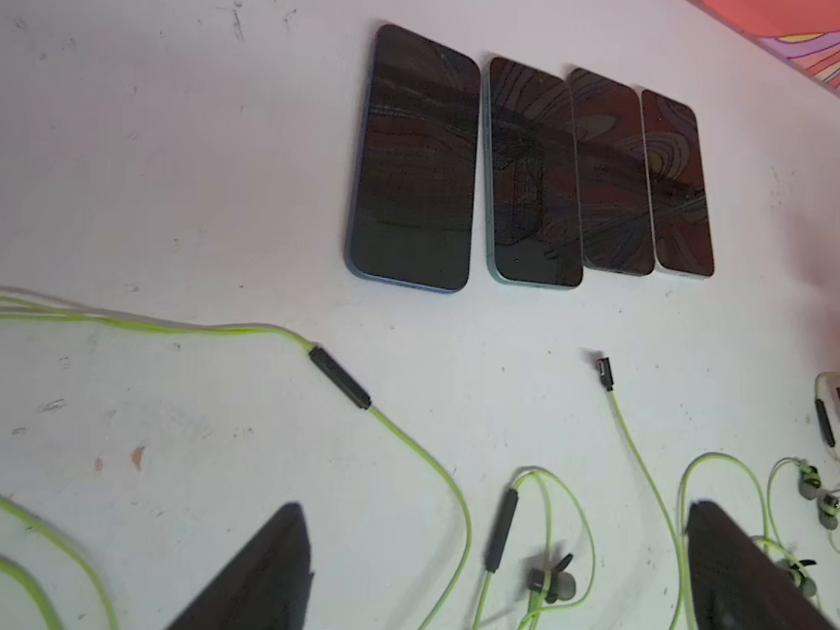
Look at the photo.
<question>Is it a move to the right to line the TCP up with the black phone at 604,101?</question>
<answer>Yes</answer>
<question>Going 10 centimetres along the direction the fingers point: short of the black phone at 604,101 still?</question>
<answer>Yes</answer>
